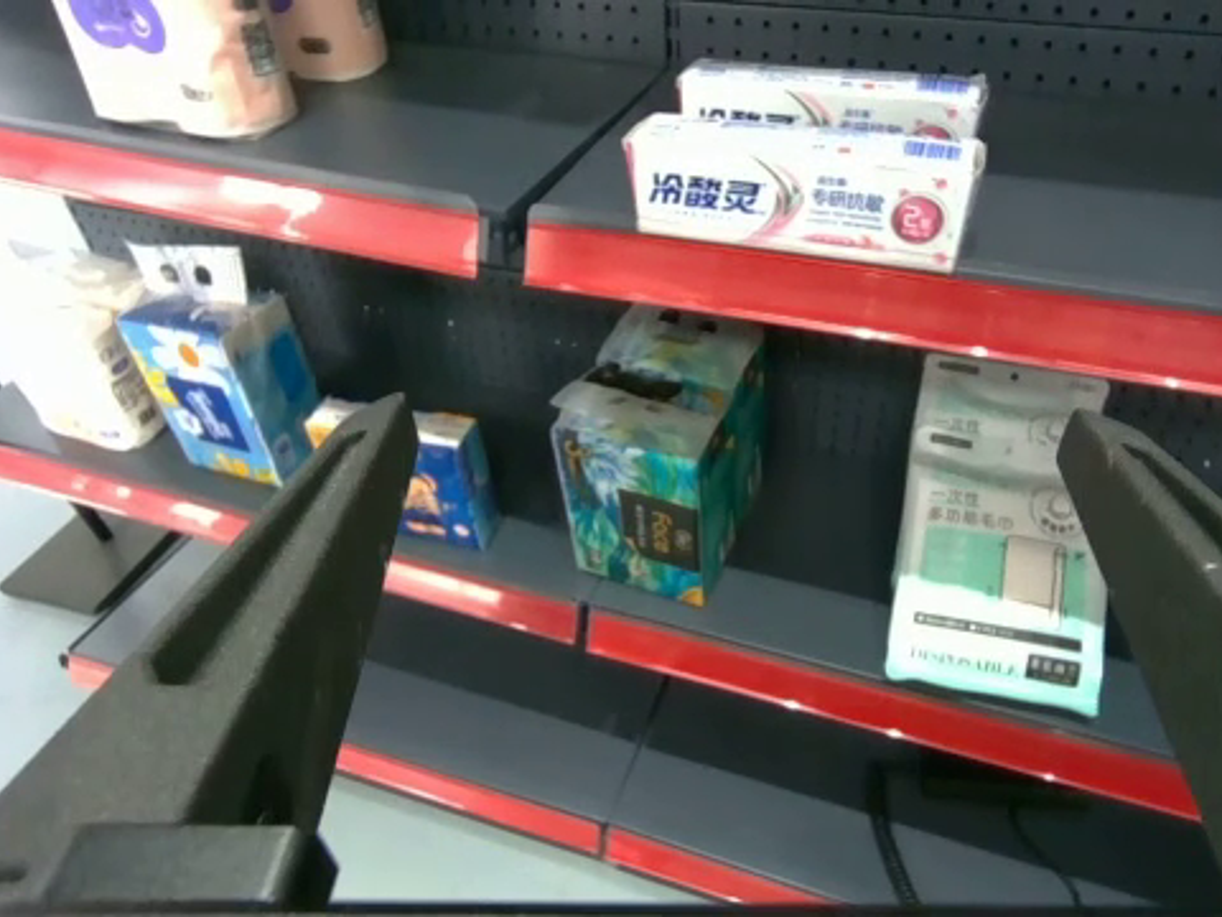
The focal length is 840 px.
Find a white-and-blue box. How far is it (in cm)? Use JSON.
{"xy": [220, 360], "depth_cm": 79.5}
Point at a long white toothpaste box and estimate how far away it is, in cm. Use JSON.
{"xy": [849, 194], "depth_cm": 45.5}
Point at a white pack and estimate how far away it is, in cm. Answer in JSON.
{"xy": [854, 100], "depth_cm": 51.9}
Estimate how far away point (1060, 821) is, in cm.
97.7
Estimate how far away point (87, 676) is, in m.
1.187
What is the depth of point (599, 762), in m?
1.024
